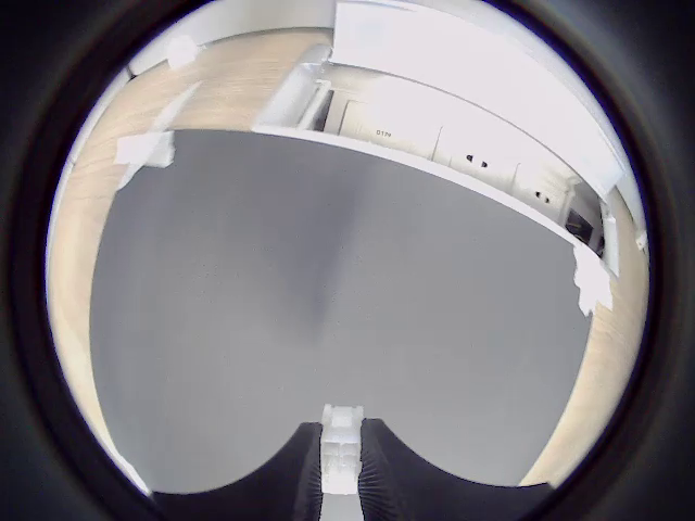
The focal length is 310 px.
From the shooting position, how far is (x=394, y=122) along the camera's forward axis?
25.1 centimetres

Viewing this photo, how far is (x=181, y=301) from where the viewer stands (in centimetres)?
14.2

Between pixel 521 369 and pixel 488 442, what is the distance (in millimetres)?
51

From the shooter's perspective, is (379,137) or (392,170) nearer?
(392,170)

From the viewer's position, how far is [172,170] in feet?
0.50

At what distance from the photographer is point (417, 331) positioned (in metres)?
0.14

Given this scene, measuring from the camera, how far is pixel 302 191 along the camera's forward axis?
15.3cm

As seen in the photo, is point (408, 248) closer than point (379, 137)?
Yes

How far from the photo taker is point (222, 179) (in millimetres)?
153

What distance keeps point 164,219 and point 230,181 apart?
50mm

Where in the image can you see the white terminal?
(340,439)

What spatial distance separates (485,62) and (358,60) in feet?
0.34

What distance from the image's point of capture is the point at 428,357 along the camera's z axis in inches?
5.61

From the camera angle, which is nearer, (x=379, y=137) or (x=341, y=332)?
(x=341, y=332)

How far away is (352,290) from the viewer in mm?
146

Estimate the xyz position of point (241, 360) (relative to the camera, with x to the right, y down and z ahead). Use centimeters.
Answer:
(-5.4, 4.6, 13.9)

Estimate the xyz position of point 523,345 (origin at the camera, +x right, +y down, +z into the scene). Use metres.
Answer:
(0.101, 0.045, 0.144)

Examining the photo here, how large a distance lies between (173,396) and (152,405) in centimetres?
2.8
